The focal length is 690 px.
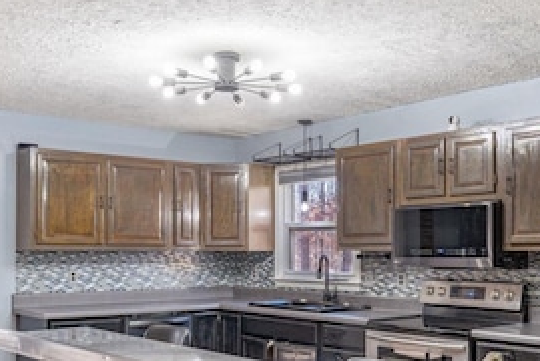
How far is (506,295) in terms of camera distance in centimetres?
435

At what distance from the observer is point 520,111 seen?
4609 millimetres

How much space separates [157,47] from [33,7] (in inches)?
30.2

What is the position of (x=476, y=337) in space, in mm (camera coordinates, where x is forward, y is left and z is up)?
(3910, -1172, -899)

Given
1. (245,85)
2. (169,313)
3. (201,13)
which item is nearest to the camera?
(201,13)

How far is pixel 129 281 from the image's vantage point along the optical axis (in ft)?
19.7

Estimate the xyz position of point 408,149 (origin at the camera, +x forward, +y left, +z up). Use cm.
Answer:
(484, -94, 20)

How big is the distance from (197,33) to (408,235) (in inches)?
82.6

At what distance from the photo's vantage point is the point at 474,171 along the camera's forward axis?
175 inches

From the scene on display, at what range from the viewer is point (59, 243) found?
17.2 ft

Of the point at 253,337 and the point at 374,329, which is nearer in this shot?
the point at 374,329

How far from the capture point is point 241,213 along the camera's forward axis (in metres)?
6.12

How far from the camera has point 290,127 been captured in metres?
6.20

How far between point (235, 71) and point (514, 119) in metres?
1.88

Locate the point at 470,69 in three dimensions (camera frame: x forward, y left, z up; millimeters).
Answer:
(4280, -1191, 650)

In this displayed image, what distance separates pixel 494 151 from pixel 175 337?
7.39 feet

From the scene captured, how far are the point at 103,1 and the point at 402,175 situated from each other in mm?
2510

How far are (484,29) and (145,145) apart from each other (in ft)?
11.3

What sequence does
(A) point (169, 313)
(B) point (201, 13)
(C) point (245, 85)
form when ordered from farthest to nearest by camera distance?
(A) point (169, 313)
(C) point (245, 85)
(B) point (201, 13)

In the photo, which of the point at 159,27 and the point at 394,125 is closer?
the point at 159,27

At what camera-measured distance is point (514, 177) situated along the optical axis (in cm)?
425

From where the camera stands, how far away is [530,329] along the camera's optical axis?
394 centimetres

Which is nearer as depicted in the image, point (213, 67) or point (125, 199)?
point (213, 67)
